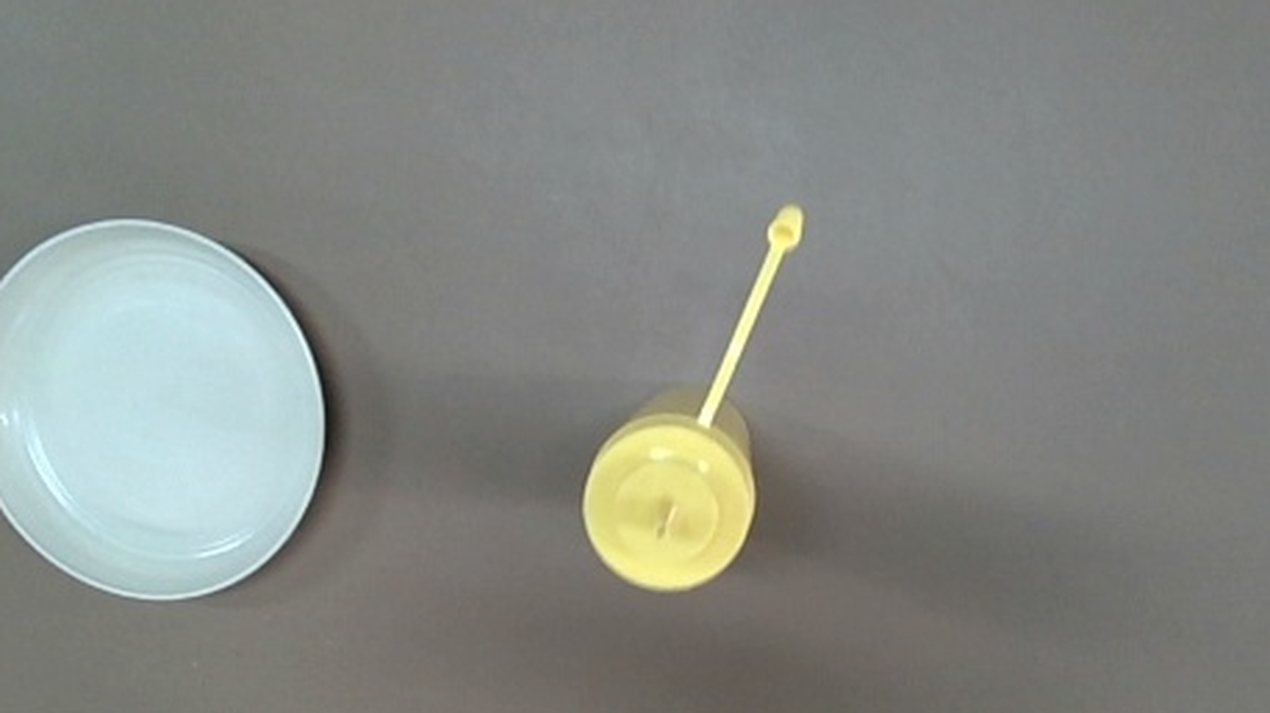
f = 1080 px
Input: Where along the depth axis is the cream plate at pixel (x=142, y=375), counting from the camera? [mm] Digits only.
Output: 571
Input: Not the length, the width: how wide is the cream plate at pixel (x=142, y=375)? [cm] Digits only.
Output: 19.7
